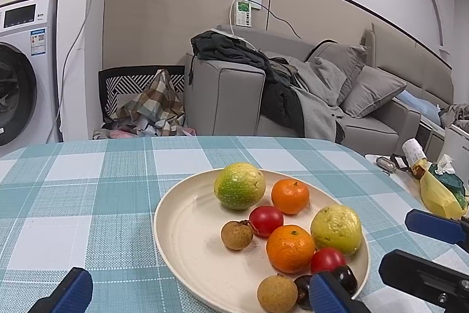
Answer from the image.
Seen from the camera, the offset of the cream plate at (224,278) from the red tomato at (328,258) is 3.1 inches to the left, 0.6 inches down and 0.6 inches forward.
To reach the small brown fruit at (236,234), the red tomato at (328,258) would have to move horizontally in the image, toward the left.
